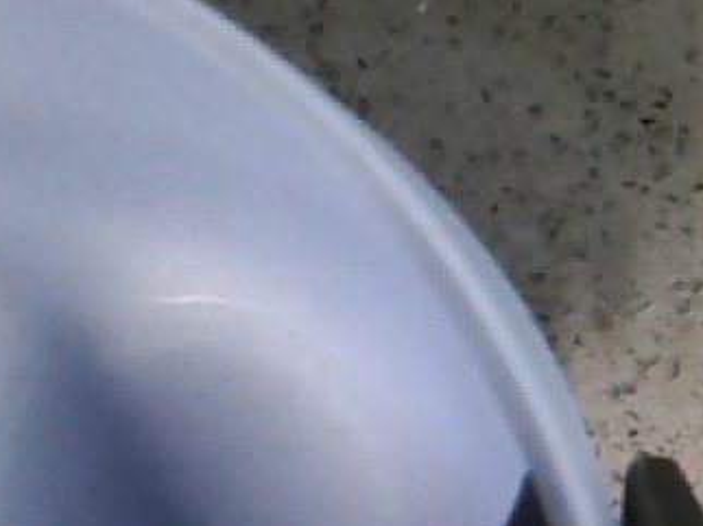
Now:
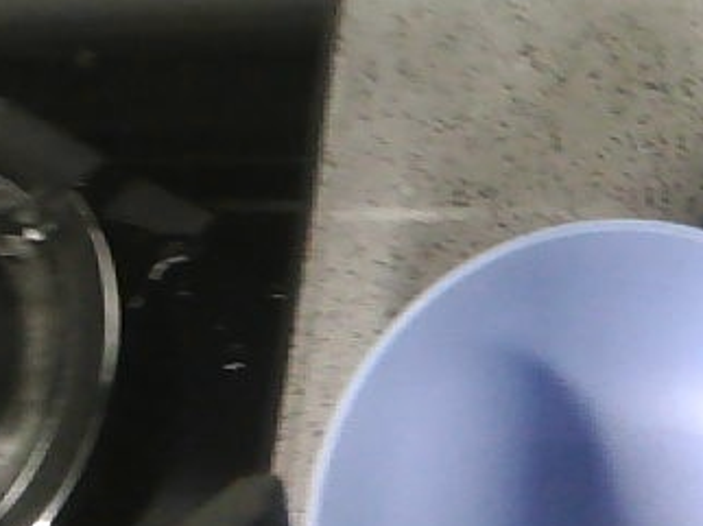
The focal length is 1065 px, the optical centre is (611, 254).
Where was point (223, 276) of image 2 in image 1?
out of view
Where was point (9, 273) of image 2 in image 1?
out of view
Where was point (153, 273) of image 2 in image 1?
out of view
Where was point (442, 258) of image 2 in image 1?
out of view
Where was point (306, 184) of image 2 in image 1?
out of view
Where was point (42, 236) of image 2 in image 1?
out of view
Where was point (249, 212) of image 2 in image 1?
out of view
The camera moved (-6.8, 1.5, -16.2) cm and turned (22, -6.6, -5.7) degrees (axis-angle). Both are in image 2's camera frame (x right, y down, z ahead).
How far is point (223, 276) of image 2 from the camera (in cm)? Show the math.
In image 1: out of view, so can't triangulate
Estimated depth ≈ 36.9 cm
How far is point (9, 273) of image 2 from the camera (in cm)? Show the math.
In image 1: out of view, so can't triangulate
Estimated depth ≈ 37.7 cm
